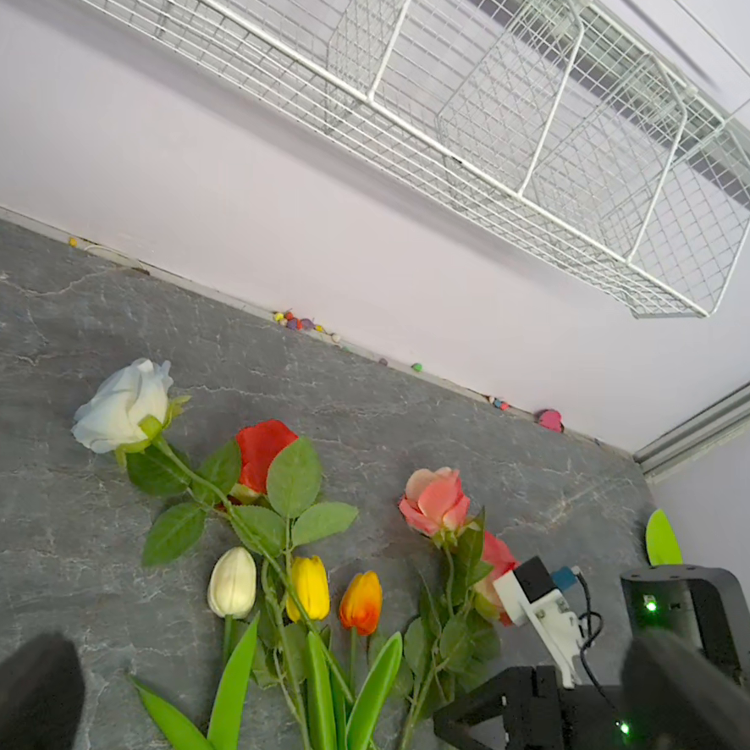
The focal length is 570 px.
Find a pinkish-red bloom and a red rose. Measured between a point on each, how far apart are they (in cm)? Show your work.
Pinkish-red bloom: pixel (432, 503), depth: about 54.3 cm
Red rose: pixel (263, 439), depth: about 47.2 cm
Gap across the image: about 16.6 cm
Depth gap = 54.3 - 47.2 = 7.1 cm
Distance = sqrt(gap across the image^2 + depth gap^2) = sqrt(16.6^2 + 7.1^2) = 18.1 cm
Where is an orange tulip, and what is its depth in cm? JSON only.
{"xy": [365, 598], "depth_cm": 46.3}
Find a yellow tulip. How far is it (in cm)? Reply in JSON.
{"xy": [309, 576], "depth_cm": 44.6}
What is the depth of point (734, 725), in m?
0.069
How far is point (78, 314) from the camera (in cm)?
50.0
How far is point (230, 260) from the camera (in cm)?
60.7
